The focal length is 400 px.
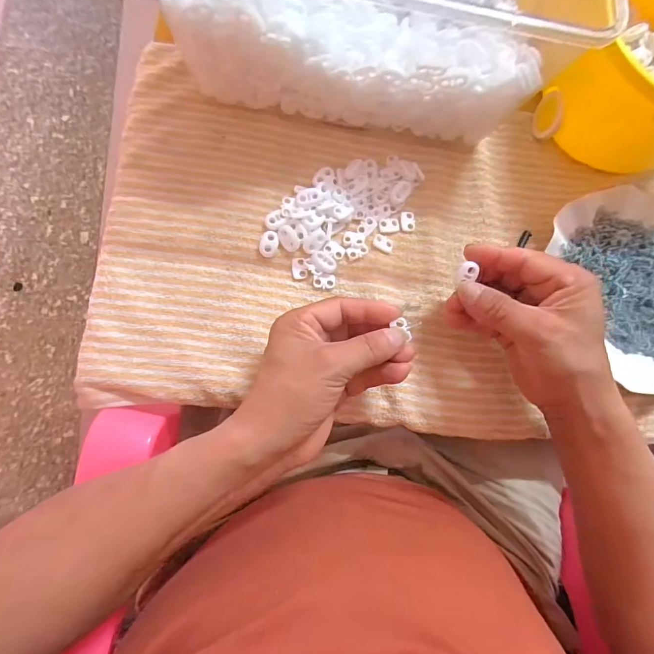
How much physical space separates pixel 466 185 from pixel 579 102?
108 mm

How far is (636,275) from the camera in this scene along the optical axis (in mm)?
362

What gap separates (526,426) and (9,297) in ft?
3.000

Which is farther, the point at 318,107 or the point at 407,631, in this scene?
the point at 318,107

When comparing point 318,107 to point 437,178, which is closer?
point 318,107

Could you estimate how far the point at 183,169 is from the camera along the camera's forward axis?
0.336 metres

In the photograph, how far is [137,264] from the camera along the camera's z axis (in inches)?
12.54

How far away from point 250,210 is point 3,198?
78.3 centimetres

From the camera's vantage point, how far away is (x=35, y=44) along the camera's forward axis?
89.3 cm

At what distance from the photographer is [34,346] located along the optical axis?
760mm

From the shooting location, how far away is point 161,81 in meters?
0.349

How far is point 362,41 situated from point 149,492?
0.342m

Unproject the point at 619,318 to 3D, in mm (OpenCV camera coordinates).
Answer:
(263, -7, 356)

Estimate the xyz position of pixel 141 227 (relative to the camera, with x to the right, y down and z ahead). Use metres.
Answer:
(-0.152, -0.081, 0.323)

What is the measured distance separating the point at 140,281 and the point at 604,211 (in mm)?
412

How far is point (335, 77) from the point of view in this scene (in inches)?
11.62

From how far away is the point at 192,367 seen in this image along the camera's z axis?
0.302 meters

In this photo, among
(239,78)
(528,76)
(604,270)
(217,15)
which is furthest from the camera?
(604,270)

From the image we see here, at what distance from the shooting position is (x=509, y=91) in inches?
11.55

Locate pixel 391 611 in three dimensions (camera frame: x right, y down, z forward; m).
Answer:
(0.037, 0.165, 0.229)

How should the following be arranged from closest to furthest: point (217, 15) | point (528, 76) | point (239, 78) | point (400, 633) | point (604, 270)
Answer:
point (400, 633), point (217, 15), point (528, 76), point (239, 78), point (604, 270)

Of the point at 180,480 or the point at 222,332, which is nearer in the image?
the point at 180,480

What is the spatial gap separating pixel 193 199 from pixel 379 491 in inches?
11.08
